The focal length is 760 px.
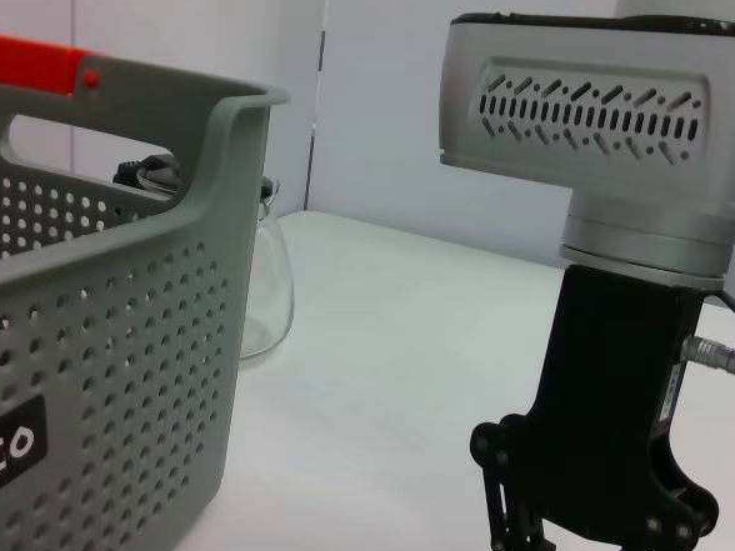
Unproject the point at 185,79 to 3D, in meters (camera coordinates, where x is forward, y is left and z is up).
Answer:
(0.351, 0.083, 0.090)

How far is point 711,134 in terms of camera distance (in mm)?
207

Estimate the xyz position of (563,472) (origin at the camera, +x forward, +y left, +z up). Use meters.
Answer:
(0.252, -0.064, -0.065)

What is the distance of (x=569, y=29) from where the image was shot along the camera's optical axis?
22.0 cm

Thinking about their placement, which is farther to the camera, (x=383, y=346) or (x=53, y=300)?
(x=383, y=346)

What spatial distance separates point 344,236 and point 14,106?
0.481 m

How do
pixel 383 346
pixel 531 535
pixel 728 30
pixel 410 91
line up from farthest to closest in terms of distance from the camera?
pixel 410 91
pixel 383 346
pixel 531 535
pixel 728 30

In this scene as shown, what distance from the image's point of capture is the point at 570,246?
9.60 inches

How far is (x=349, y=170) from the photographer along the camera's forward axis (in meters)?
0.925

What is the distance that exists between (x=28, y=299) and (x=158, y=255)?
5.6 cm

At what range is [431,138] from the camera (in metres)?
0.883

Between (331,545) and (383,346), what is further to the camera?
(383,346)

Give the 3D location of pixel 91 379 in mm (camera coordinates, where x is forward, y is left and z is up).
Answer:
(237, 86, -32)

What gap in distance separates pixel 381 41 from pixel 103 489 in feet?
2.335

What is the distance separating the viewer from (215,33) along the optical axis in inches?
27.59

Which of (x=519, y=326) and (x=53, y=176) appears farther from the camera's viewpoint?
(x=519, y=326)

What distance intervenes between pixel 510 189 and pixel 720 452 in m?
0.444

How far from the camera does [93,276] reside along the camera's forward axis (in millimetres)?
225

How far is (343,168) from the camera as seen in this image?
3.039 ft

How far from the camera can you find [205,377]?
0.310 m

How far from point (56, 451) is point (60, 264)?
6.4 cm

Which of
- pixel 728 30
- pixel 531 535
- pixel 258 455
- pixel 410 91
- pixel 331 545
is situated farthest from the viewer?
pixel 410 91

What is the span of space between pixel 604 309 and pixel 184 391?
6.23 inches
